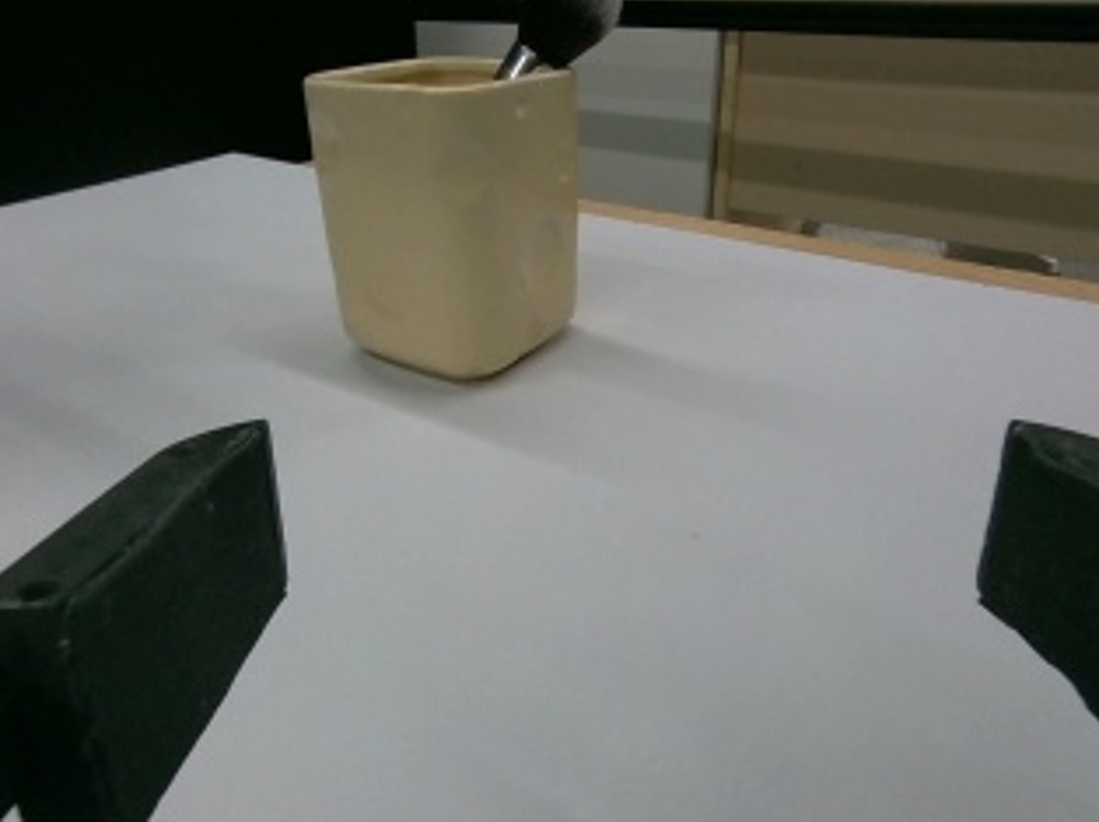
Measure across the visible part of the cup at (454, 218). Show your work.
Physical size ≈ 9.6 cm
Opposite edges: (327, 218), (575, 218)
Apparent size = 575 - 327 = 248 px
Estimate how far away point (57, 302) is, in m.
0.383
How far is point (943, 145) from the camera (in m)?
1.286
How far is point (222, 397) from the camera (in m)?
0.295
